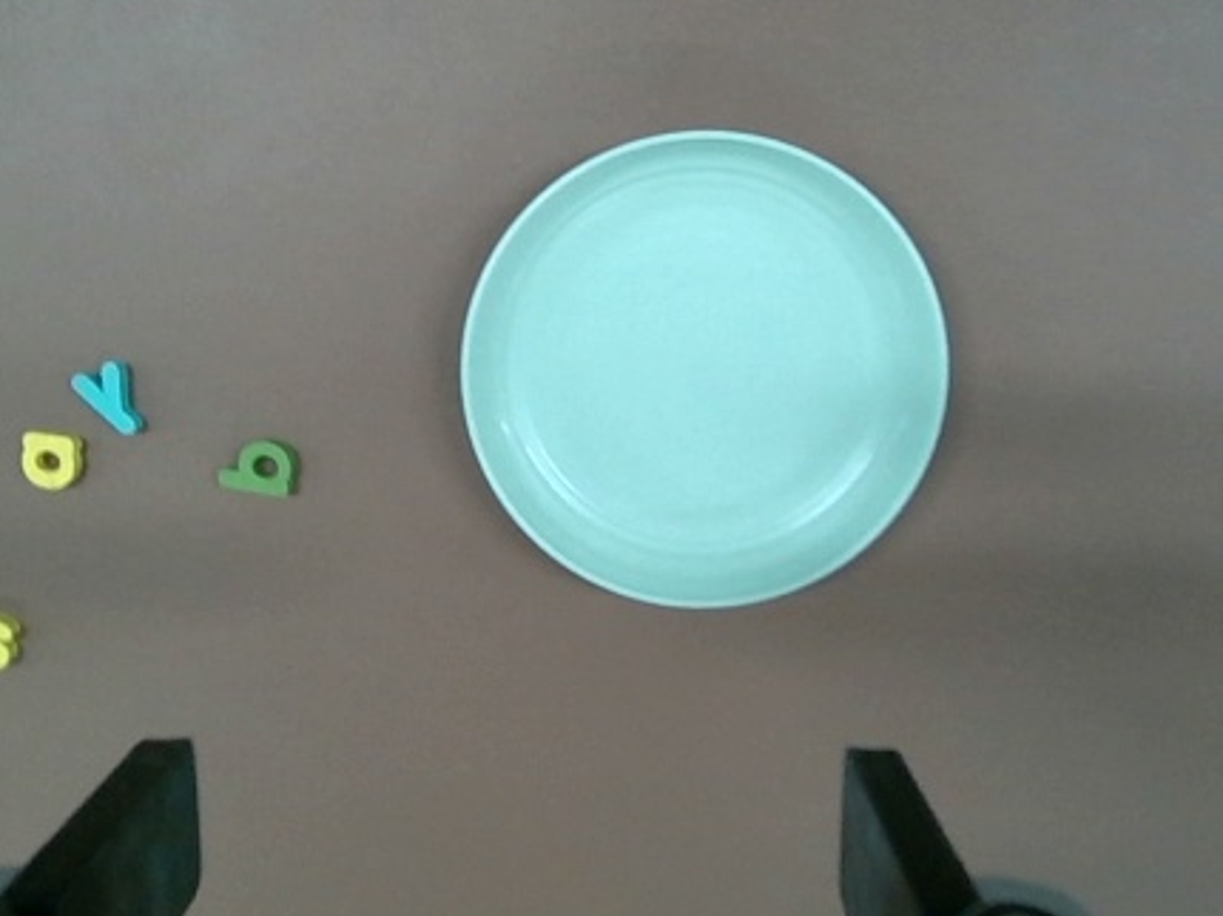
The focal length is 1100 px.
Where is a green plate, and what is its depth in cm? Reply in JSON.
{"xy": [703, 368], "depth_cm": 47.2}
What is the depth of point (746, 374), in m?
0.471
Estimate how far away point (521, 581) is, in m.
0.500
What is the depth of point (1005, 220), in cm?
46.0
